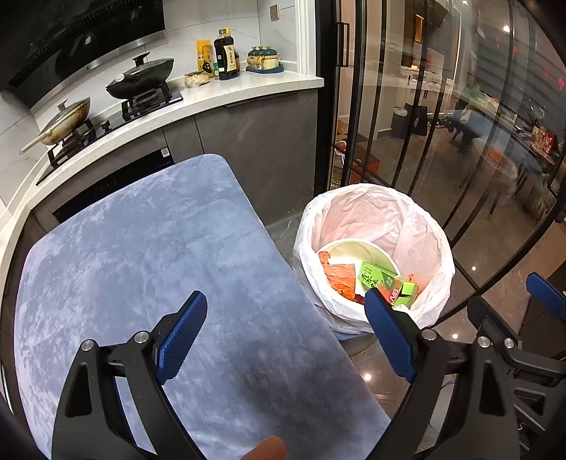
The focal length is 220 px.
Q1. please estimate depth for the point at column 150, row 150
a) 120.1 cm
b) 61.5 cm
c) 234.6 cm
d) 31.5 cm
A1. b

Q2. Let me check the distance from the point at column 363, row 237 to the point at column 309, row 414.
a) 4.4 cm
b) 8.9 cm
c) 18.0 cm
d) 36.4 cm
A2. d

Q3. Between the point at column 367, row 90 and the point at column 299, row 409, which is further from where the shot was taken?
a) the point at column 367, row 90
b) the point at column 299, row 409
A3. a

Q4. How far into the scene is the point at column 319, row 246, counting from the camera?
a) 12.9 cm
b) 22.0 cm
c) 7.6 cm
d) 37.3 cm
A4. d

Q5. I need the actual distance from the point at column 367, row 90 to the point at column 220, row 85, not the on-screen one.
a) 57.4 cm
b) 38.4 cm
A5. a

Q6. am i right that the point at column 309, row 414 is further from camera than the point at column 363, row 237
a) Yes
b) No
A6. b

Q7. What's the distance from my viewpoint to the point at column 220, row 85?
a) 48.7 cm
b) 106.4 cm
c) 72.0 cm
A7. c

